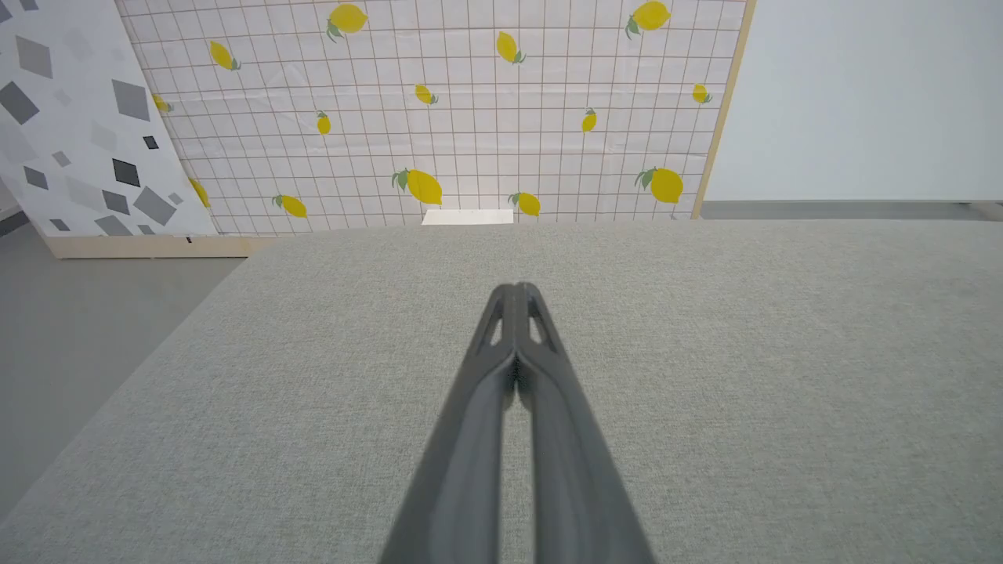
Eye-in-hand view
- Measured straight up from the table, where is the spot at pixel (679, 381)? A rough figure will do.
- 0mm
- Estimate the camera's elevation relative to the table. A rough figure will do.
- 208mm
